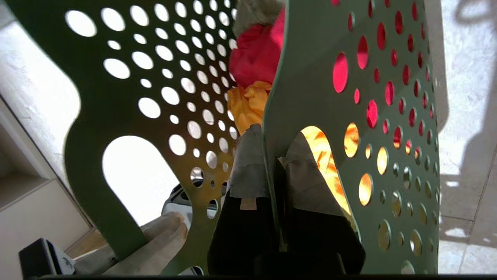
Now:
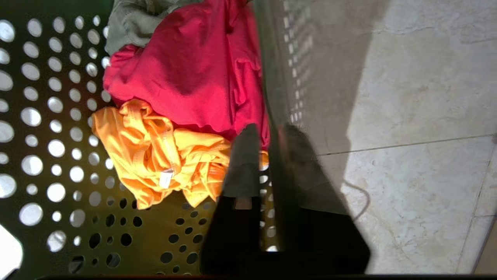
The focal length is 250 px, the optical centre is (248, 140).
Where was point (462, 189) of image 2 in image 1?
out of view
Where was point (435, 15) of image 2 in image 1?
out of view
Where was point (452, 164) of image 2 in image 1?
out of view
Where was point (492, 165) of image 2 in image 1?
out of view
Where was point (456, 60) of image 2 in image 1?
out of view
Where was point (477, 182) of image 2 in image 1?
out of view
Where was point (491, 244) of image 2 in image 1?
out of view
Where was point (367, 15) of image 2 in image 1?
out of view
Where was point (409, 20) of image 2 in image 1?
out of view
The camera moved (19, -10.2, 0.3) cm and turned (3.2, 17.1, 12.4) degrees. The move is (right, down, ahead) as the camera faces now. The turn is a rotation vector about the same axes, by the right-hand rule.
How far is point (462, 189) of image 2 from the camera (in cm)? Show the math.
Match in image 1: out of view, so can't triangulate
Estimated depth ≈ 46.1 cm
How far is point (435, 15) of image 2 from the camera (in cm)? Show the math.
Match in image 1: out of view, so can't triangulate
Estimated depth ≈ 34.5 cm
